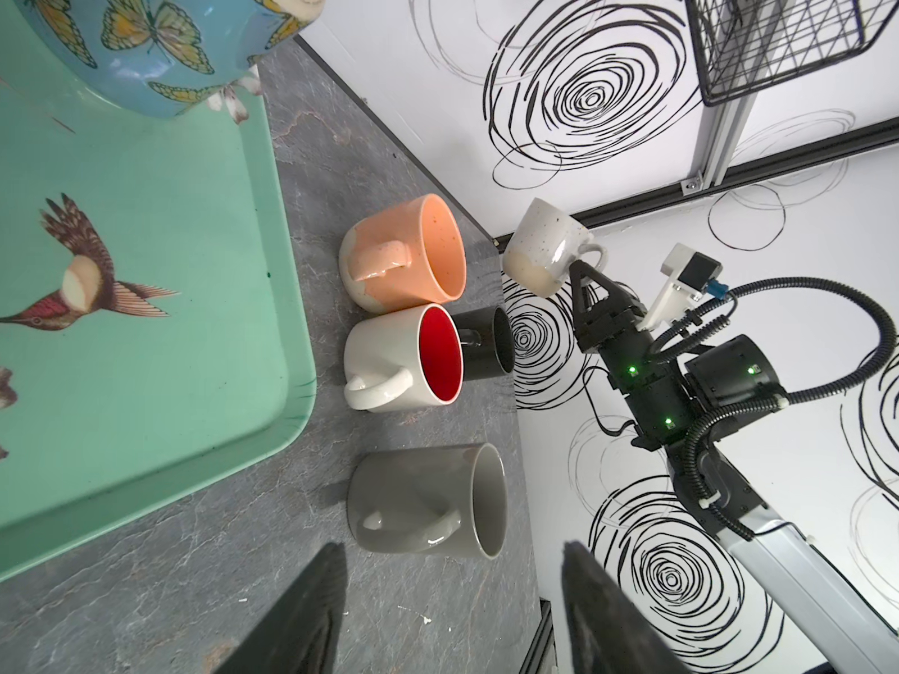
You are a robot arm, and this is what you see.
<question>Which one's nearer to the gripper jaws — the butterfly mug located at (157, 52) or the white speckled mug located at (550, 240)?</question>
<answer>the butterfly mug</answer>
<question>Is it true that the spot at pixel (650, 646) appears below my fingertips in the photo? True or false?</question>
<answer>True.</answer>
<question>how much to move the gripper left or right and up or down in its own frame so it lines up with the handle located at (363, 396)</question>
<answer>The alignment correction needed for the handle located at (363, 396) in the gripper's frame is 65 mm left and 71 mm down.</answer>
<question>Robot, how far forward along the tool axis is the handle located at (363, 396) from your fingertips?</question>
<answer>I'd say 173 mm.</answer>
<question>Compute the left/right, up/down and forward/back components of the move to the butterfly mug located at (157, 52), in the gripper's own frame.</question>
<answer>Go 136 mm left, 122 mm up and 154 mm forward.</answer>
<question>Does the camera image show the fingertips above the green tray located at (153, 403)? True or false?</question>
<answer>False.</answer>
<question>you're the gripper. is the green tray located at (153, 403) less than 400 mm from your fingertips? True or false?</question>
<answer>true</answer>
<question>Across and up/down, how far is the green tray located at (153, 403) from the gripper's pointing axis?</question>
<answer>The sideways and vertical offset from the gripper's axis to the green tray located at (153, 403) is 153 mm left and 25 mm down.</answer>
